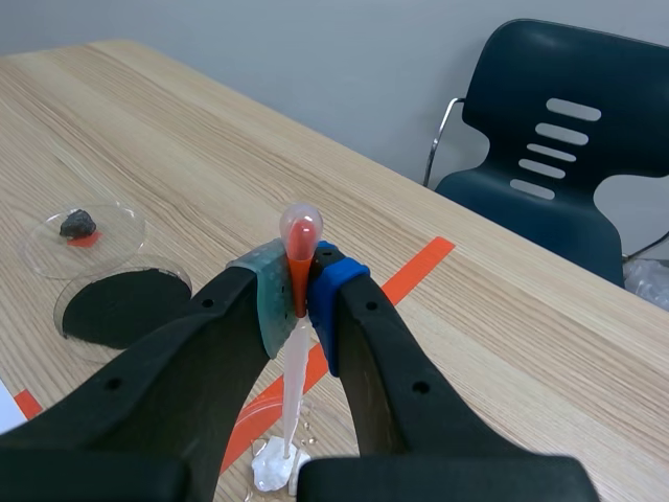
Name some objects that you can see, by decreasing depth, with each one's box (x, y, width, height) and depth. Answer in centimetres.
dark blue chair: [423, 20, 246, 266], 87.6 cm
clear petri dish: [22, 202, 123, 77], 35.1 cm
dark gray rock: [60, 209, 36, 29], 33.0 cm
black powder: [63, 269, 128, 80], 29.0 cm
clear petri dish: [220, 394, 139, 108], 24.6 cm
orange tape strip: [221, 237, 234, 236], 24.4 cm
orange tape strip: [15, 390, 27, 30], 23.7 cm
white crumpled material: [252, 436, 58, 60], 21.4 cm

